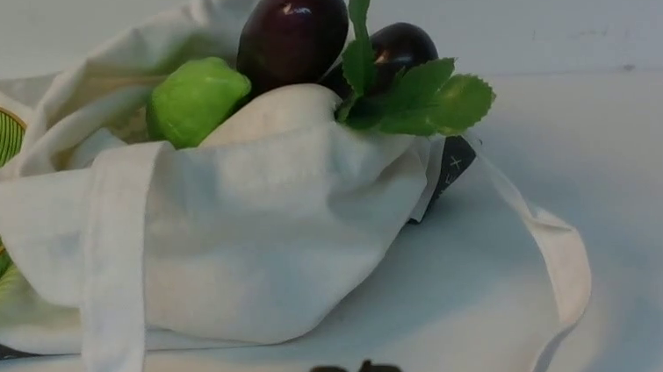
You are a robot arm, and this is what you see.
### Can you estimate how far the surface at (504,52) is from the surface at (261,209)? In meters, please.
About 0.358 meters

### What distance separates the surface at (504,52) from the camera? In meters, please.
About 0.625 meters

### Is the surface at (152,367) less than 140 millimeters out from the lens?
No

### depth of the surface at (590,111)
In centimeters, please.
About 55.5 centimeters

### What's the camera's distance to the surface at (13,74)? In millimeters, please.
About 620 millimeters

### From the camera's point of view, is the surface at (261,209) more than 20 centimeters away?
Yes

